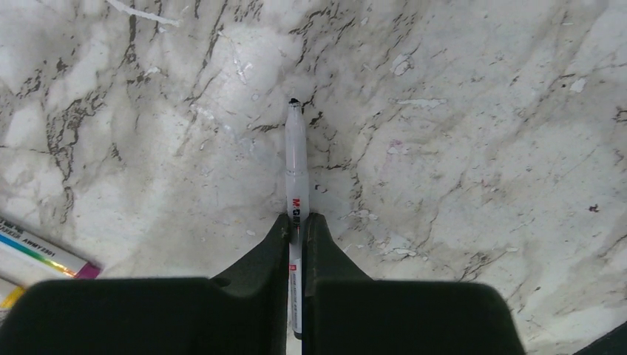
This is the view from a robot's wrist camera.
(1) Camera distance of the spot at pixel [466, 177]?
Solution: Estimated at 14.5cm.
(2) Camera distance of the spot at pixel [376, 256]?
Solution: Estimated at 16.3cm.
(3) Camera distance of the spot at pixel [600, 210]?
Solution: Estimated at 15.6cm.
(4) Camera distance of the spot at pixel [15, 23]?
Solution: Estimated at 11.1cm.
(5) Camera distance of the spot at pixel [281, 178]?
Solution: Estimated at 14.1cm.
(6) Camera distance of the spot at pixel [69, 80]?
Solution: Estimated at 12.0cm.
